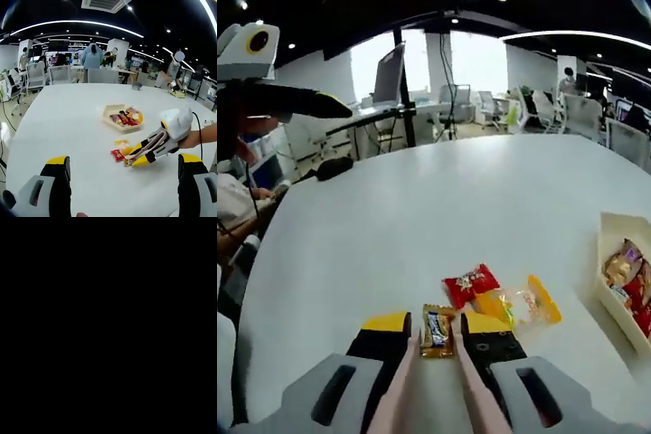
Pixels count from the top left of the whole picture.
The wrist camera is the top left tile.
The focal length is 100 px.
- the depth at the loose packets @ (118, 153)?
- around 27.6 cm
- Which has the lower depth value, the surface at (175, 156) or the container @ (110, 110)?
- the surface at (175, 156)
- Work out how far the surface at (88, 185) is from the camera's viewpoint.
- around 18.4 cm
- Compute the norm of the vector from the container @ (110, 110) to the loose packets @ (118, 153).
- around 28.1 cm
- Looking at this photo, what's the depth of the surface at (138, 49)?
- around 514.1 cm
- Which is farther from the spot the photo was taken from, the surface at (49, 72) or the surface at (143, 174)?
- the surface at (49, 72)
